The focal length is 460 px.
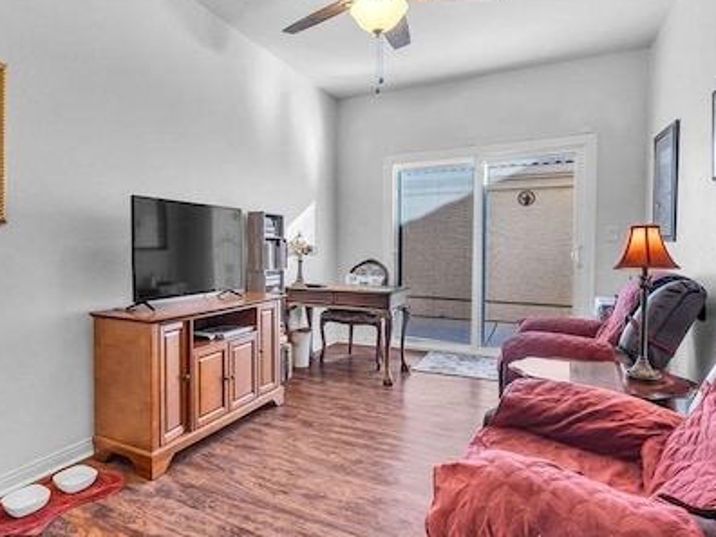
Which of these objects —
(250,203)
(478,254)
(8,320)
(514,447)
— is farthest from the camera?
(478,254)

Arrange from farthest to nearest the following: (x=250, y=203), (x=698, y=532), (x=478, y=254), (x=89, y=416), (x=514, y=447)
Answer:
1. (x=478, y=254)
2. (x=250, y=203)
3. (x=89, y=416)
4. (x=514, y=447)
5. (x=698, y=532)

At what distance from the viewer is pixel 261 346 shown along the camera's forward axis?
303 centimetres

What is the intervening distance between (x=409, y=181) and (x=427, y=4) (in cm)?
218

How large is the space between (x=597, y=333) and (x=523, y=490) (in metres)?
2.36

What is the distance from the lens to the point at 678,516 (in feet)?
3.15

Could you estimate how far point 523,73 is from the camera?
177 inches

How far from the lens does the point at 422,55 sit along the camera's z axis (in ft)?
13.3

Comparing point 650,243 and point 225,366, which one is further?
point 225,366

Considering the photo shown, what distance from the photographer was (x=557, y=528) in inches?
37.8

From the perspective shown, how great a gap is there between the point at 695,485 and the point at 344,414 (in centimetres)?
228

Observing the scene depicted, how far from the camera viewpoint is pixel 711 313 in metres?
2.59

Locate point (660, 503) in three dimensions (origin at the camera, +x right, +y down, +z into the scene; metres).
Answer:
(0.60, 0.47, 1.04)

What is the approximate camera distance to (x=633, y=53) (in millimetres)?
4171

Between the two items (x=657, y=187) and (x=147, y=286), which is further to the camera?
(x=657, y=187)

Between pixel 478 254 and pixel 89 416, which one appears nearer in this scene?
pixel 89 416

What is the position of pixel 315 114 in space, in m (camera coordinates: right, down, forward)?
(-0.47, -1.64, 4.81)

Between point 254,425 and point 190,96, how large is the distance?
2223mm

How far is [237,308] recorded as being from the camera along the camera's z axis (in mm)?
2784

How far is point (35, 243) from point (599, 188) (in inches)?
172

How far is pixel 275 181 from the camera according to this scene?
412 centimetres

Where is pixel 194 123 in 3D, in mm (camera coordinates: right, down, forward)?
(-1151, -1013, 3075)

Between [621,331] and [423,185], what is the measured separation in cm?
289
